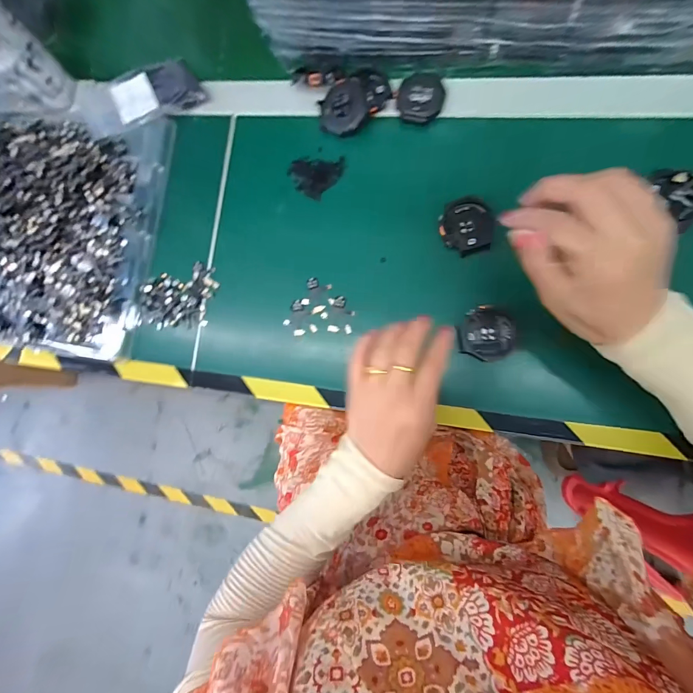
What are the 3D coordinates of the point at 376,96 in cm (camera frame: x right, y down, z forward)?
(3.1, -25.7, 35.1)

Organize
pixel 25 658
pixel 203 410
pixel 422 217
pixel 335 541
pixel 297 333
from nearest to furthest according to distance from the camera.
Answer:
pixel 335 541, pixel 297 333, pixel 422 217, pixel 203 410, pixel 25 658

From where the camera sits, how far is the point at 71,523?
1327 mm

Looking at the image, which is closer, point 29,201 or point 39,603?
point 29,201

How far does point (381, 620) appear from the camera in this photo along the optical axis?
0.225 m

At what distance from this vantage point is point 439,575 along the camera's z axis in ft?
0.769

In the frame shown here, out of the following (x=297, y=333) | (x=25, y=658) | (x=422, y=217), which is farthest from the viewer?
(x=25, y=658)

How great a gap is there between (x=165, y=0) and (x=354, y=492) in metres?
0.669

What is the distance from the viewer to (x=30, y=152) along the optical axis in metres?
0.384

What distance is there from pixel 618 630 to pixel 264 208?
42.0 cm

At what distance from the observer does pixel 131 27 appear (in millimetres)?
469

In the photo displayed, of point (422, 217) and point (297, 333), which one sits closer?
point (297, 333)

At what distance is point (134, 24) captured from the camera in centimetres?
46.9

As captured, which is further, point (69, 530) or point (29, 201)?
point (69, 530)

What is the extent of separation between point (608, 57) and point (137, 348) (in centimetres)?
53.4

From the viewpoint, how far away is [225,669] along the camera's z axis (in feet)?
0.663

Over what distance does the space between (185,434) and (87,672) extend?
3.395ft

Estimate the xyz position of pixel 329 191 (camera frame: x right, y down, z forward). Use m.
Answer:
(-0.017, -0.161, 0.354)

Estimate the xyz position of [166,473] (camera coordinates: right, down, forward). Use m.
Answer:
(-0.617, 0.436, 1.167)

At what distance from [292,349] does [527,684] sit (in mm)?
285

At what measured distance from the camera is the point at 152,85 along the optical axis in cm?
37.8

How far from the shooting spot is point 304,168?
0.356 m

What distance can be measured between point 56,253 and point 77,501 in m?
1.403
